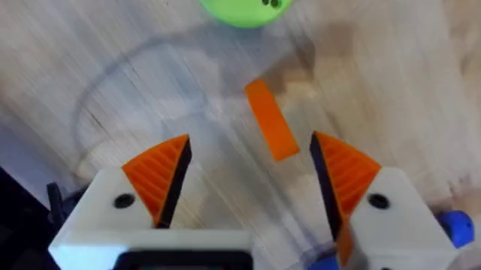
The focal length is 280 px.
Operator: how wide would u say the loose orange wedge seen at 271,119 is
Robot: 0.019 m
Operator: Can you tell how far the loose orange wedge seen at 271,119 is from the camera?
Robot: 0.199 m
